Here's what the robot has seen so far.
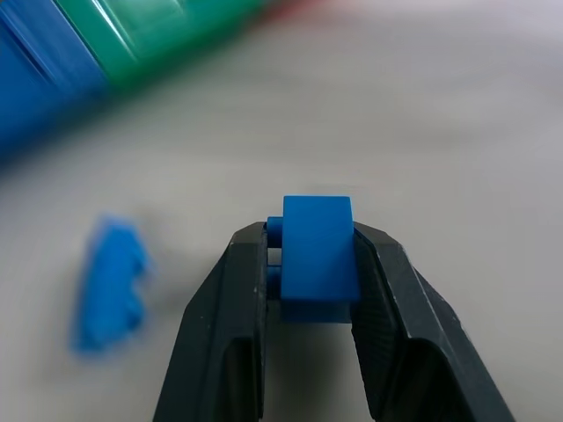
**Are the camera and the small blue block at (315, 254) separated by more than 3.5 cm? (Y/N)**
Y

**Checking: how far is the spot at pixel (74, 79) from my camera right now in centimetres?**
12.3 cm

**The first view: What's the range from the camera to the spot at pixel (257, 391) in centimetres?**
6.4 cm

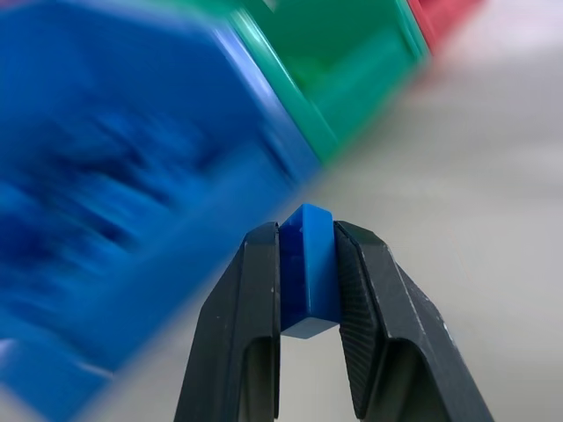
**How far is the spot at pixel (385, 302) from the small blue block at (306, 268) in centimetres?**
2.1 cm

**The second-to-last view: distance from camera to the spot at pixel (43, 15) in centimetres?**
11.7 cm

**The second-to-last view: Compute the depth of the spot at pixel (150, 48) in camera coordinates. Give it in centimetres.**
14.2 cm

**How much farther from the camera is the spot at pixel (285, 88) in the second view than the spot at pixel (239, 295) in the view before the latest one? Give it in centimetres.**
7.9 cm

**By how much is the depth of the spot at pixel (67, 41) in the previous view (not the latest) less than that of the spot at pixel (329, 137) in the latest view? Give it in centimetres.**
3.7 cm

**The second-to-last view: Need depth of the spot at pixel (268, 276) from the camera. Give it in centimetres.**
8.5 cm

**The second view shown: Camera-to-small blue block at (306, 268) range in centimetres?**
8.0 cm

